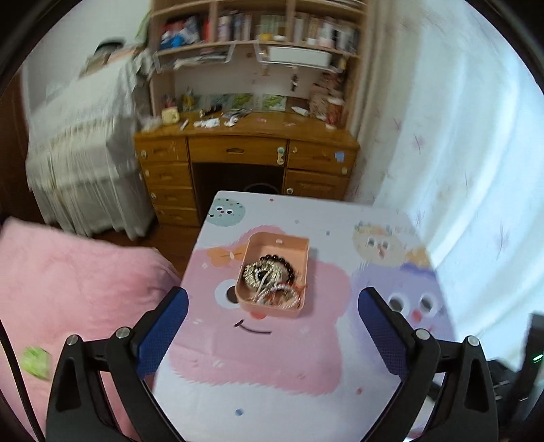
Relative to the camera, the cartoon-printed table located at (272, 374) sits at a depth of 29.8 cm.
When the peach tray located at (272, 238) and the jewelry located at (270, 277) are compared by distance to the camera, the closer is the jewelry.
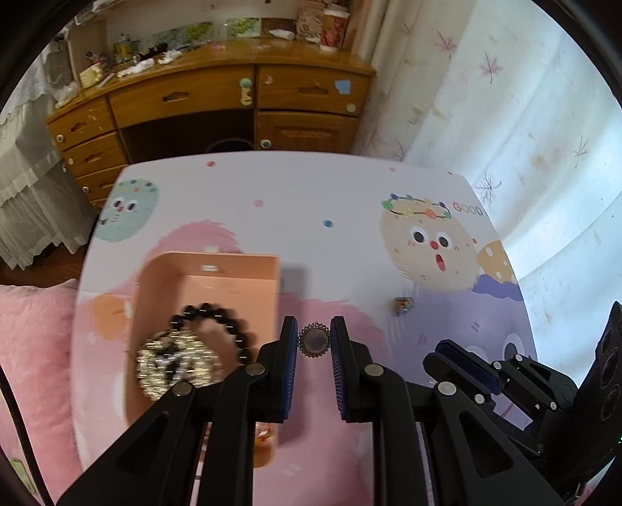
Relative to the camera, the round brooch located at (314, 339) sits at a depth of 12.5 cm.
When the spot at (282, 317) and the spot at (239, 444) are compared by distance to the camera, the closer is the spot at (239, 444).
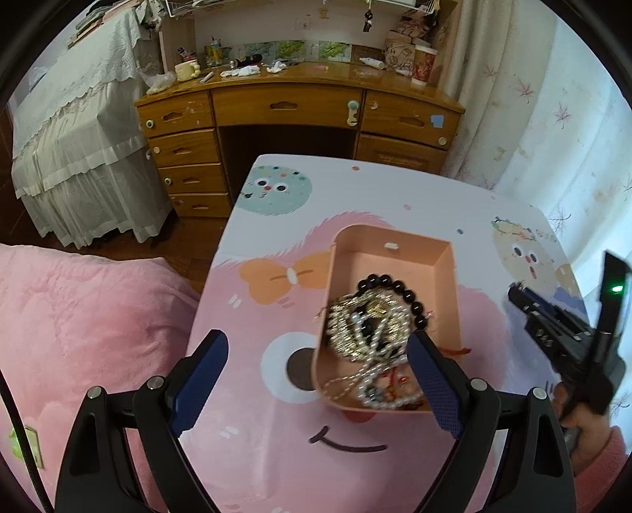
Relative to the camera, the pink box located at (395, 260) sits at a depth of 27.5 cm.
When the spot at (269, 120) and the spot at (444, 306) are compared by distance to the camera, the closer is the spot at (444, 306).
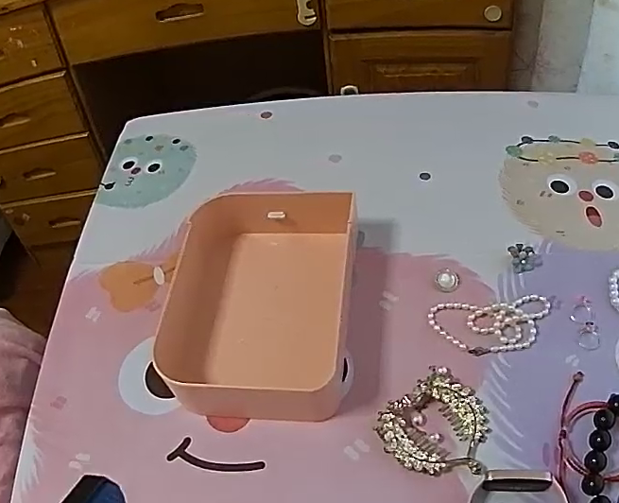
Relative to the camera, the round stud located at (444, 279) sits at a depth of 45.0 cm.
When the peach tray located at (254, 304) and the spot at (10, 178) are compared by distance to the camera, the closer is the peach tray located at (254, 304).
